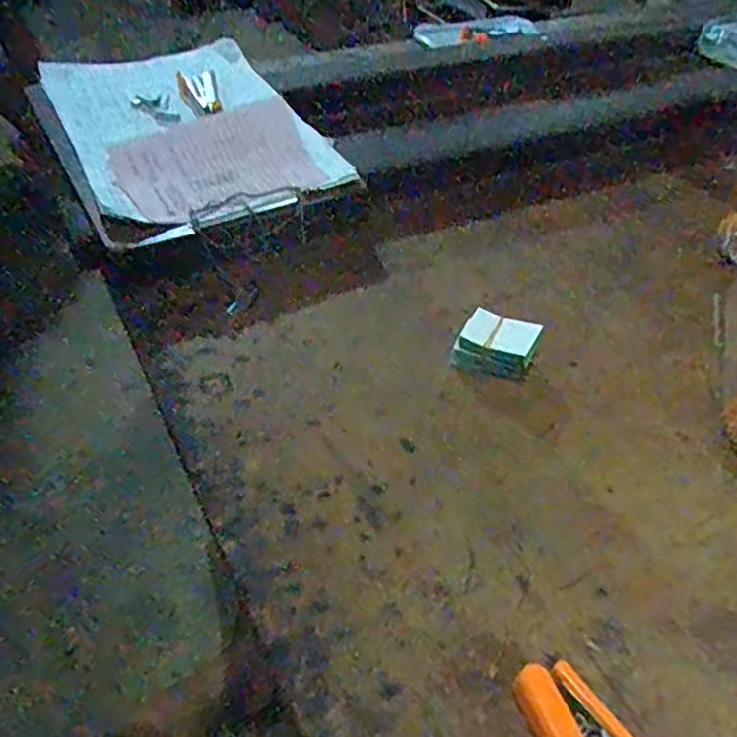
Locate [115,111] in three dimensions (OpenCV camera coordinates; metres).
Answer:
(-0.263, -0.267, 0.699)

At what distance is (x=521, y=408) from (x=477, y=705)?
8.50 inches

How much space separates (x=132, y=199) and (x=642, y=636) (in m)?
0.497

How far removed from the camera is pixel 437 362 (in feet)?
1.702

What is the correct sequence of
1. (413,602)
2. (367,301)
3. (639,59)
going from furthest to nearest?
(639,59), (367,301), (413,602)

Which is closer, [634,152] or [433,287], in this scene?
[433,287]

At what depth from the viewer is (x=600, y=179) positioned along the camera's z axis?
2.456 feet

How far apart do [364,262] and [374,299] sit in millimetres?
43

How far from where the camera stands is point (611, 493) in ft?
1.463

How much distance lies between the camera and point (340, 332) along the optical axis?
0.542 metres

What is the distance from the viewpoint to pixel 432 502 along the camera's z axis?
428 mm

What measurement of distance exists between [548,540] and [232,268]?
1.079 ft

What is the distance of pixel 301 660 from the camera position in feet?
1.151

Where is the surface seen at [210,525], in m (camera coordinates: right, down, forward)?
(-0.096, 0.095, 0.407)

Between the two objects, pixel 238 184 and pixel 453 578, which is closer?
pixel 453 578

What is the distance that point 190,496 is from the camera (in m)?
0.421

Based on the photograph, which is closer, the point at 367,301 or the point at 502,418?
the point at 502,418

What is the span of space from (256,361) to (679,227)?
0.463m

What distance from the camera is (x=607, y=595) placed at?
0.391 m

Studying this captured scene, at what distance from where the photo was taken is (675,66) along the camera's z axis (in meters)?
0.987

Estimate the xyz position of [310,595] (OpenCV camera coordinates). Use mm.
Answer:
(-33, 128, 379)

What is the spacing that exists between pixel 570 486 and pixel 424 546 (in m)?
0.113

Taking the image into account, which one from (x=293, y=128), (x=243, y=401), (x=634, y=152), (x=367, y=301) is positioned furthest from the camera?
(x=634, y=152)
